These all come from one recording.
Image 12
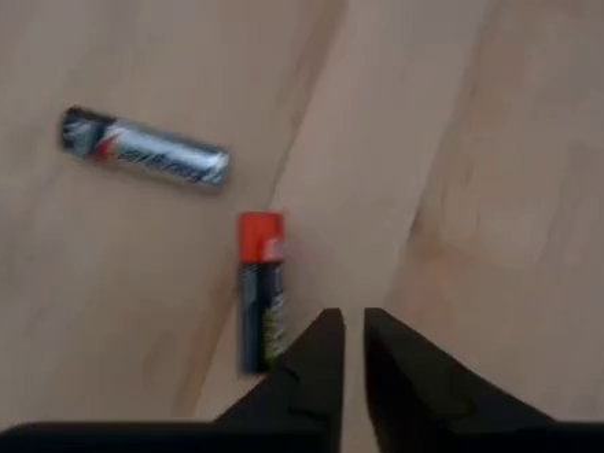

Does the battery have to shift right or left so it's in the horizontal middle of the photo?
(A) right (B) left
(A) right
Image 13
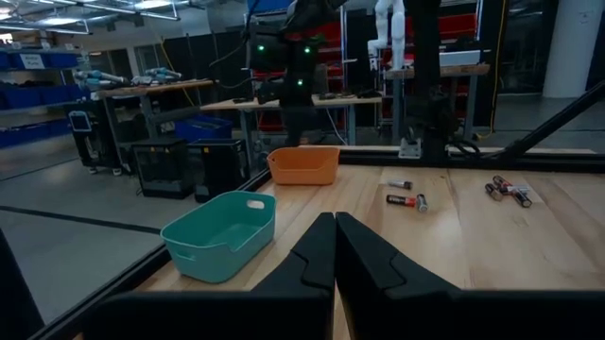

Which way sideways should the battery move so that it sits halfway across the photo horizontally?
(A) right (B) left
(B) left
